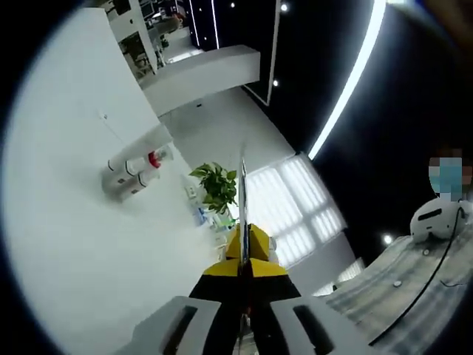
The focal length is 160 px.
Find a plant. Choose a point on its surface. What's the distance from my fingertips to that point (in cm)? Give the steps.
Where the fingertips would meet: at (240, 246), depth: about 12.4 cm
Plant: at (219, 183), depth: about 102.1 cm
Ahead = object depth - fingertip depth = 102.1 - 12.4 = 89.7 cm
Right of the fingertips: about -15.6 cm
Down from the fingertips: about -7.2 cm
Total distance = sqrt(ahead^2 + right^2 + down^2) = sqrt(89.7^2 + (-15.6)^2 + (-7.2)^2) = 91.3 cm
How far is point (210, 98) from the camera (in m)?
3.332
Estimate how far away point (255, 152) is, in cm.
280.6
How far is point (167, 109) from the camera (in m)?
2.459
